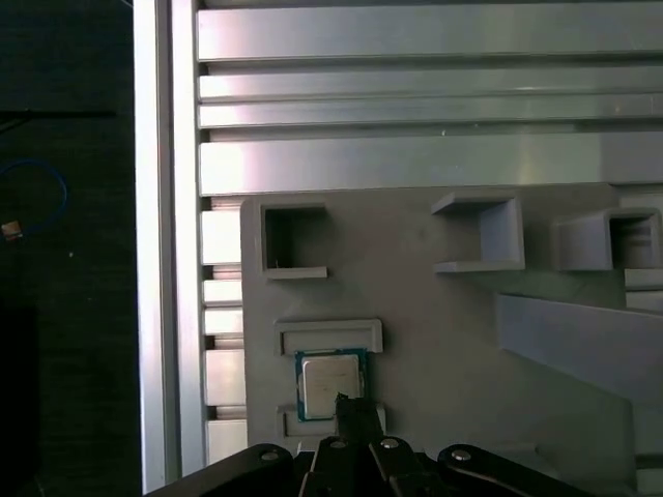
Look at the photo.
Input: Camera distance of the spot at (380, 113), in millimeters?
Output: 240mm.
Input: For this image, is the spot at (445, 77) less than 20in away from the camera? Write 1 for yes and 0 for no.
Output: 1
